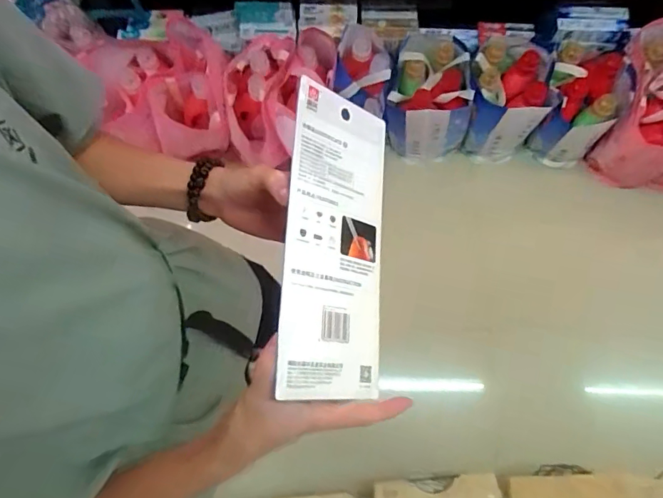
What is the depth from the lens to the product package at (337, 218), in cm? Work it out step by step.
Edges: (332, 91), (324, 401)
Real size parallel to the image plane ≈ 28.6 cm
Apparent size = √((332 - 324)² + (401 - 91)²) = 310 px
Focal length ≈ 460 px
Distance = focal length · real size / apparent size = 460 · 28.6 / 310 = 42.4 cm
